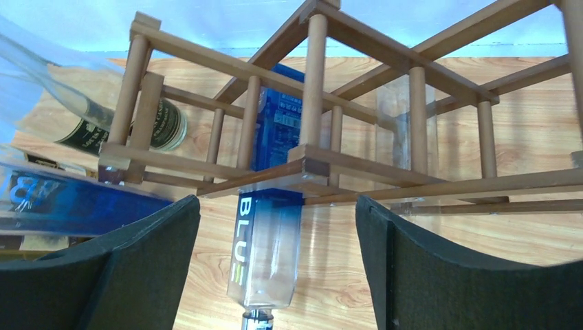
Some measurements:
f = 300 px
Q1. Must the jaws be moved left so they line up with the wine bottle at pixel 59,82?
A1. yes

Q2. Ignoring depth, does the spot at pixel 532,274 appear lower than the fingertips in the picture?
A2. Yes.

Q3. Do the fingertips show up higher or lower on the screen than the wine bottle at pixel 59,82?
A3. In the photo, the fingertips appear lower than the wine bottle at pixel 59,82.

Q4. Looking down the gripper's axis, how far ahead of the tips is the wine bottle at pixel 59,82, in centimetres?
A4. The wine bottle at pixel 59,82: 19.3 centimetres.

